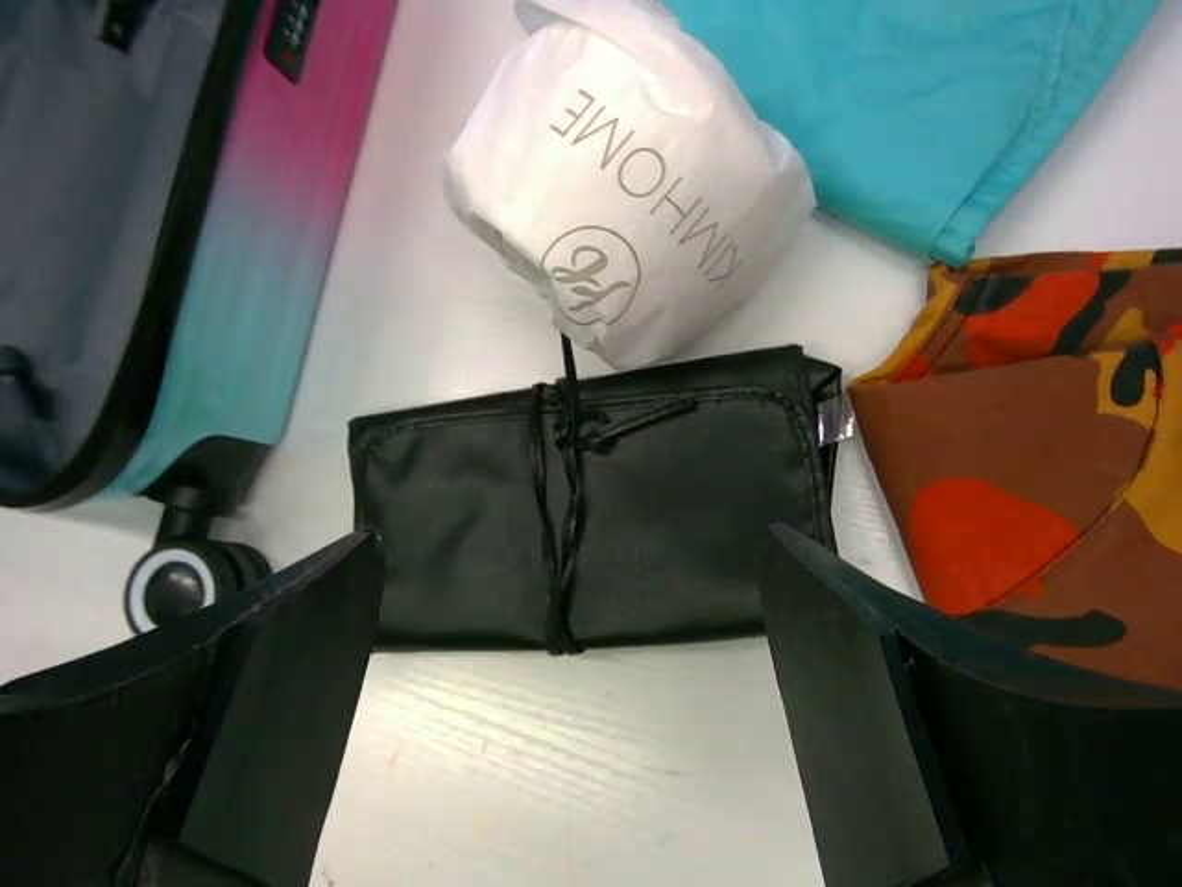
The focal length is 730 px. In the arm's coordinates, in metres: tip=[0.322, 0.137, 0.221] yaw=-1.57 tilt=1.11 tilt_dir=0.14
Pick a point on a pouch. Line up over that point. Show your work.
Pouch: pixel (591, 499)
Spot straight below the gripper: (698, 576)
Error right in the image ≈ -0.046 m
Error up in the image ≈ 0.035 m
Image right, in the arm's axes = (cos(yaw), sin(yaw)) = (cos(-1.57), sin(-1.57)) = (0.001, -1.000)
Image up, in the arm's axes = (-sin(yaw), cos(yaw)) = (1.000, 0.001)
Move = error right * image right + error up * image up = -0.046 * (0.001, -1.000) + 0.035 * (1.000, 0.001) = (0.035, 0.046) m
New position = tip + move = (0.322, 0.137) + (0.035, 0.046) = (0.357, 0.183) m
Distance to move = sqrt(0.035^2 + 0.046^2) = 0.058 m
Lined up before moving (within 0.02 m)? 0.058 >= 0.02, so no
